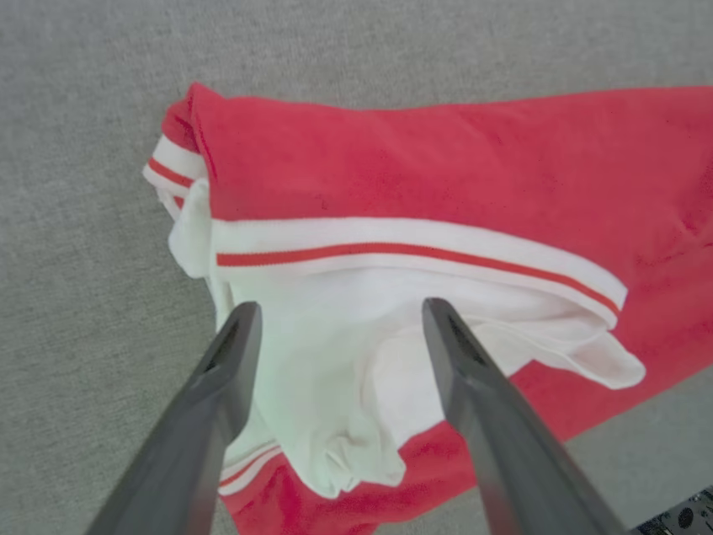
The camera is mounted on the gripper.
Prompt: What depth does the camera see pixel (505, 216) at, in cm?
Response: It's about 16.7 centimeters away.

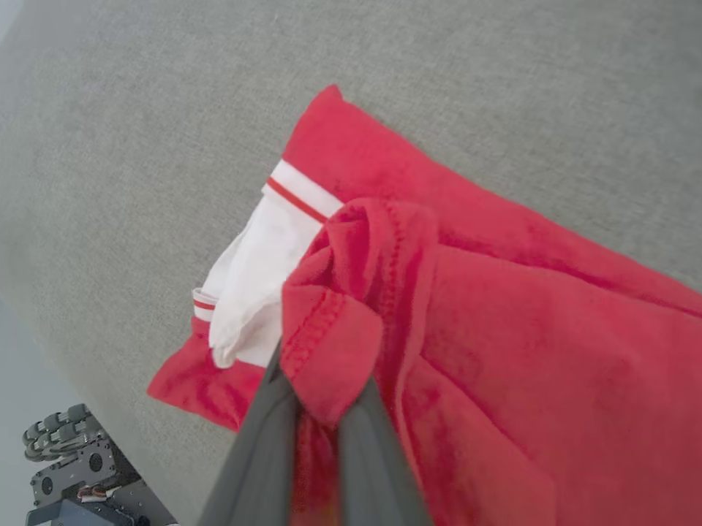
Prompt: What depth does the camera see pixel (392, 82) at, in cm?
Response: It's about 19.4 centimeters away.

